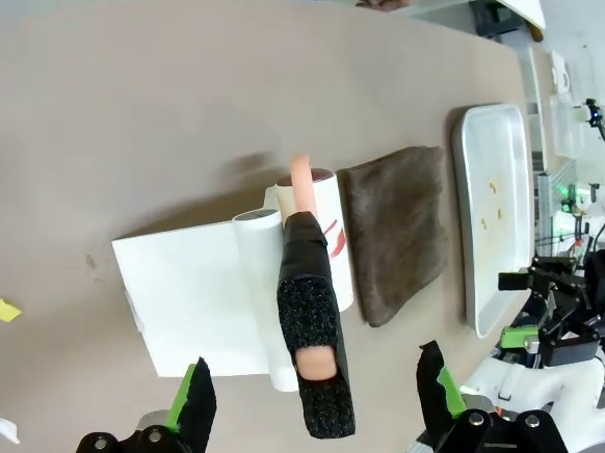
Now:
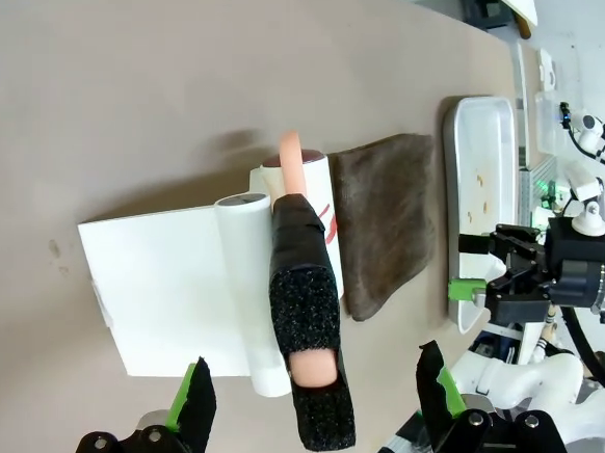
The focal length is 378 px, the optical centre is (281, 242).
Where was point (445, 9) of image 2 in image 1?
[457, 17]
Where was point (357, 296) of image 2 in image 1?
[372, 303]
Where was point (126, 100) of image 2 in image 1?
[150, 129]
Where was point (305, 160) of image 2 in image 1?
[315, 179]
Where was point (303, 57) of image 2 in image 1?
[310, 81]
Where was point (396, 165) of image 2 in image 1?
[405, 177]
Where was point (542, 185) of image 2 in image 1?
[561, 189]
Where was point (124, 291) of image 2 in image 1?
[154, 299]
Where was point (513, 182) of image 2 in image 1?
[527, 188]
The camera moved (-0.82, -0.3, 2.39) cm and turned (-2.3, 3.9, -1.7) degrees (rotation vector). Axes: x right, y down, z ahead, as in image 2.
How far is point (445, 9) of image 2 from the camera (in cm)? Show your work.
Match in image 1: (457, 17)
Lens distortion: too large to triangulate
Estimated depth: about 216.6 cm
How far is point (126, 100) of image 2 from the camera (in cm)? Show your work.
Match in image 1: (150, 129)
Lens distortion: too large to triangulate
Estimated depth: about 19.7 cm
